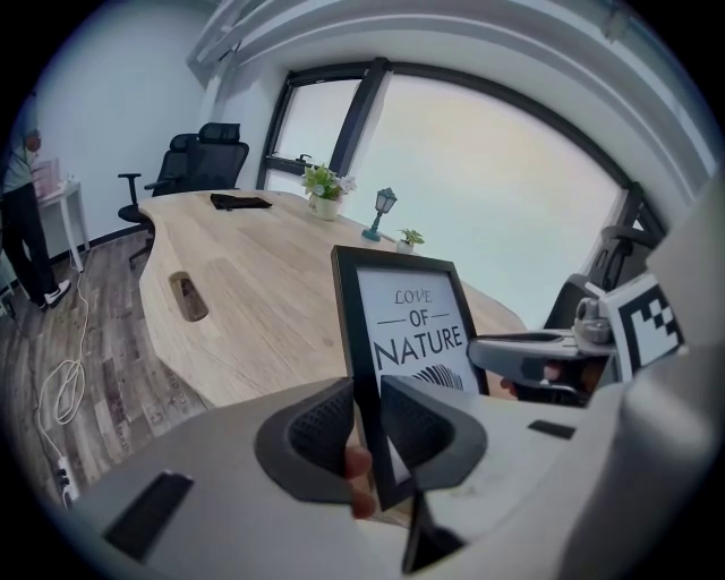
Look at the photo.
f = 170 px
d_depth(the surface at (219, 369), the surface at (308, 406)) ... 6 cm.
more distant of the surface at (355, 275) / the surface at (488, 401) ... The surface at (355, 275).
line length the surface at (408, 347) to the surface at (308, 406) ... 9 cm.
